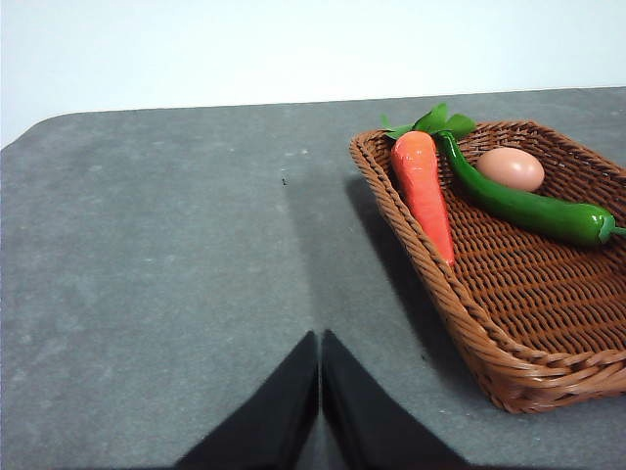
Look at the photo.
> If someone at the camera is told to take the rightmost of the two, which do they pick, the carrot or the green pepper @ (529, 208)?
the green pepper
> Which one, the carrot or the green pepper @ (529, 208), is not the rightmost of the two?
the carrot
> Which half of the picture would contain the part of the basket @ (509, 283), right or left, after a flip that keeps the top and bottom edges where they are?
left
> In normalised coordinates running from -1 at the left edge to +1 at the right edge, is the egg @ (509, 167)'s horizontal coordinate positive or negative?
positive
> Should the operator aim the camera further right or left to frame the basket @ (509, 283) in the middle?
right
